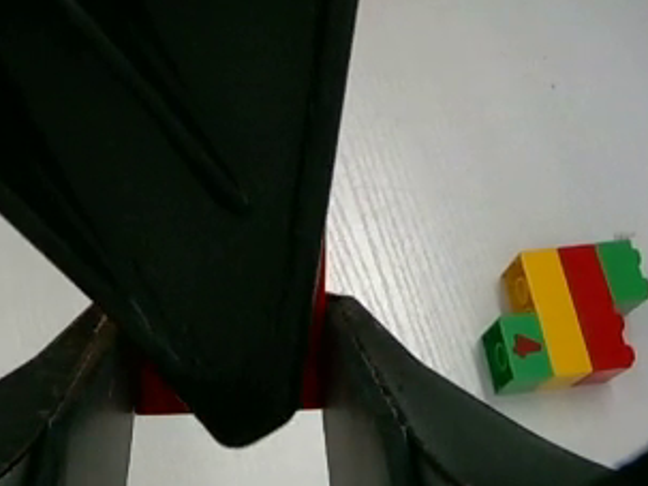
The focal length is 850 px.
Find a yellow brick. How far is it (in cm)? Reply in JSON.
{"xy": [542, 266], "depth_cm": 41.3}
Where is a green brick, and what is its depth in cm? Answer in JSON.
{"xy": [518, 369], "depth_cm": 39.1}
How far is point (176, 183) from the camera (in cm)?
10.9
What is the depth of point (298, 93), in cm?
10.5
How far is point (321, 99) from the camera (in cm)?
10.4
